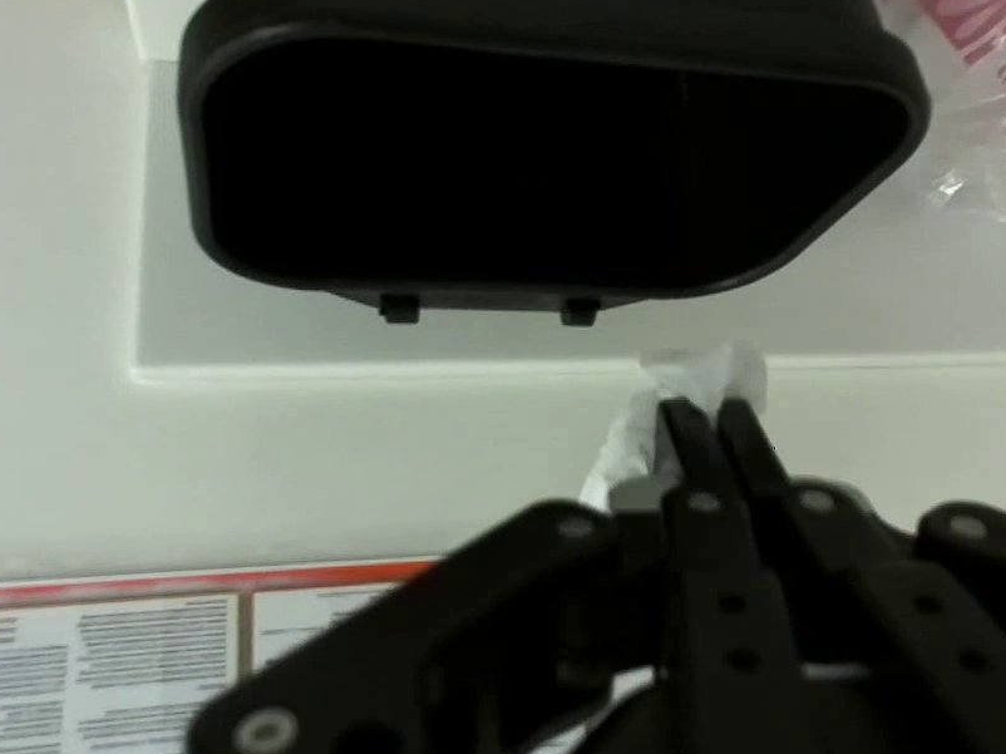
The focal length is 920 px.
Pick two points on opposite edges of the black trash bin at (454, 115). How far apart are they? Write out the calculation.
Actual size ≈ 18.5 cm
Endpoints: (180, 115), (930, 115)
Apparent size = 930 − 180 = 750 px
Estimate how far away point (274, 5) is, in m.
0.186
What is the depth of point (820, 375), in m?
0.454
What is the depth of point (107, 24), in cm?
39.8
